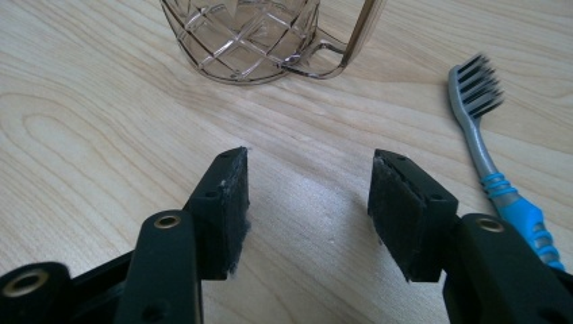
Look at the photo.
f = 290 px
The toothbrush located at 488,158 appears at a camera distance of 11.8 cm.
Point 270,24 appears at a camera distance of 11.6 cm.
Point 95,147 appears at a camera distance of 12.5 cm.
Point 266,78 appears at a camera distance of 14.1 cm.
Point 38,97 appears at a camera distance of 13.8 cm.
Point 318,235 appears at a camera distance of 10.7 cm.
